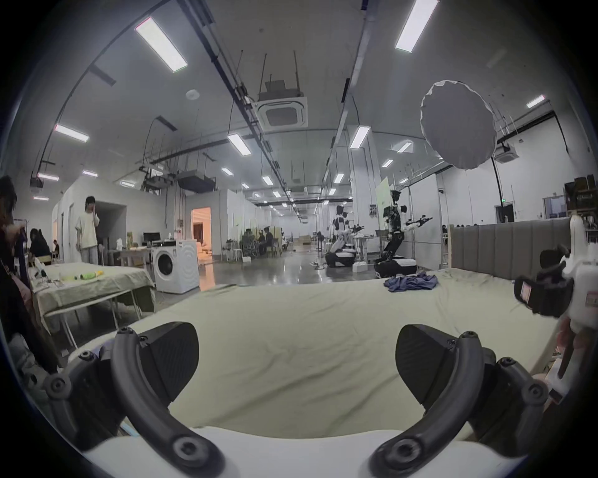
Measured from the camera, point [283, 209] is 8.35 meters away.
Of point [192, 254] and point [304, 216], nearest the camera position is point [192, 254].
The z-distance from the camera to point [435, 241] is 2.57 meters.
